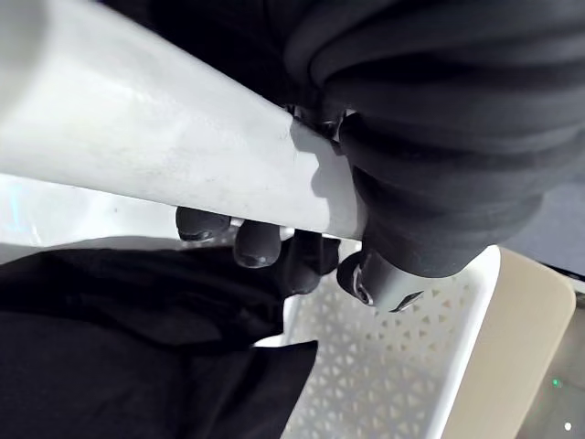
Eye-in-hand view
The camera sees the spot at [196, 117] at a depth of 6 cm.
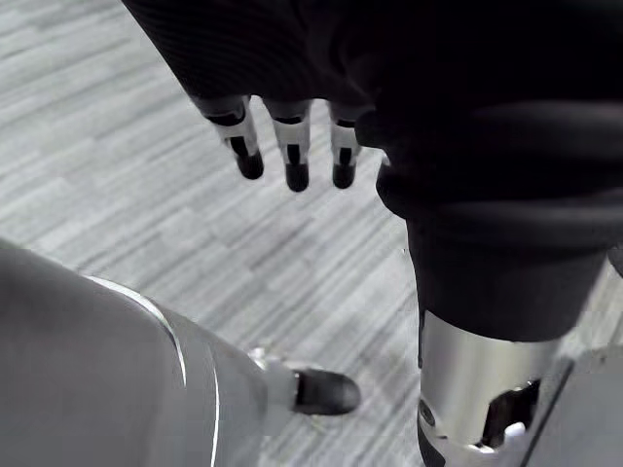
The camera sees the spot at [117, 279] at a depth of 56 cm.
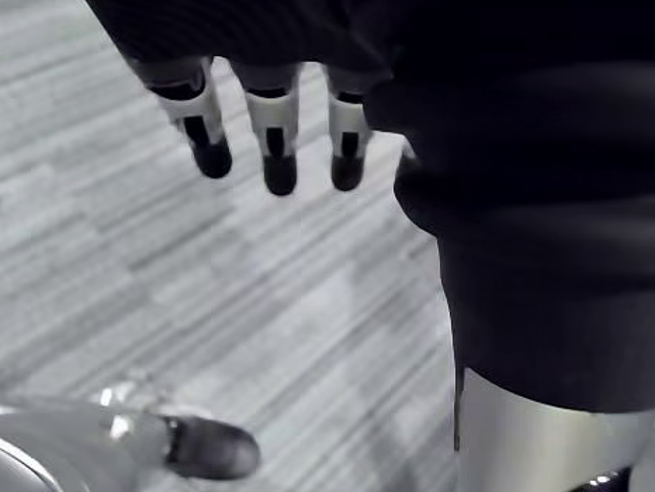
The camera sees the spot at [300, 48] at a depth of 11 cm.
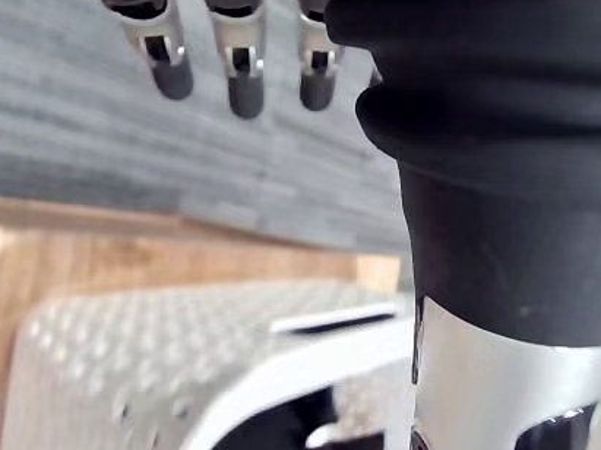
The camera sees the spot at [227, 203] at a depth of 84 cm.
